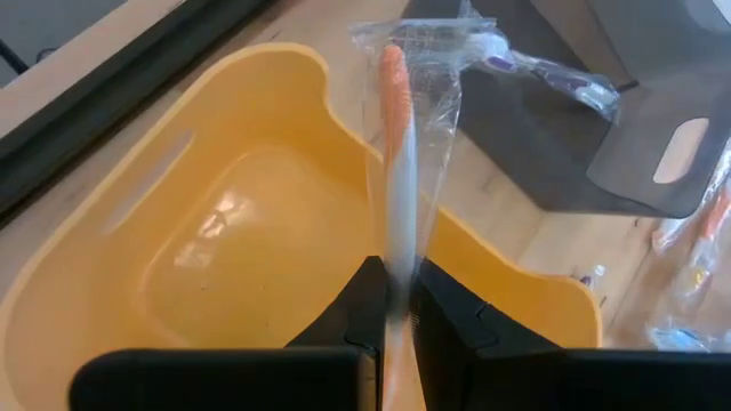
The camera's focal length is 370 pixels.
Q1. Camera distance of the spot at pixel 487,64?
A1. 17.3 centimetres

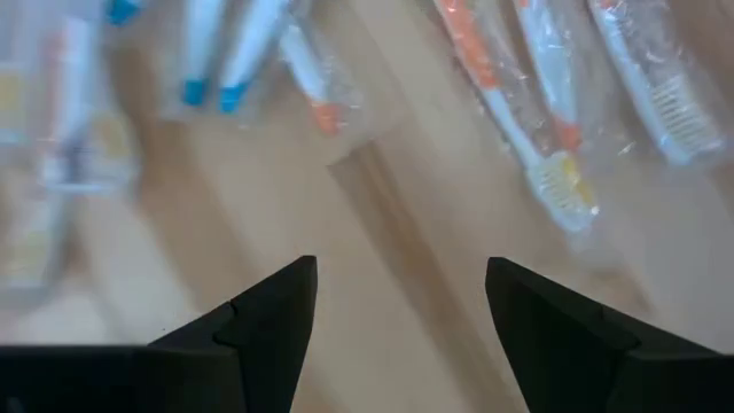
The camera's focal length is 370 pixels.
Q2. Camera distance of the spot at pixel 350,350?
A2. 16.4 centimetres

